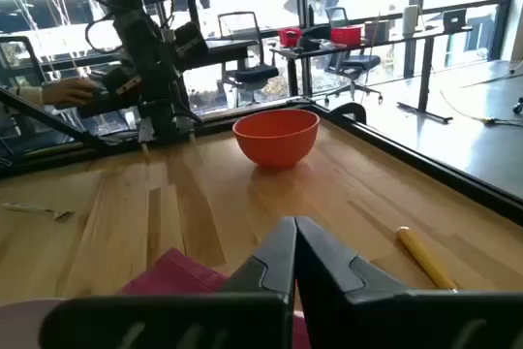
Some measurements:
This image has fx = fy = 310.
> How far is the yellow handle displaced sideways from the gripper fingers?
14.7 cm to the right, approximately.
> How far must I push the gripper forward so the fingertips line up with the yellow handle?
The yellow handle is 20.3 cm ahead.
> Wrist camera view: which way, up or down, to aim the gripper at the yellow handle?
Down, in its own frame.
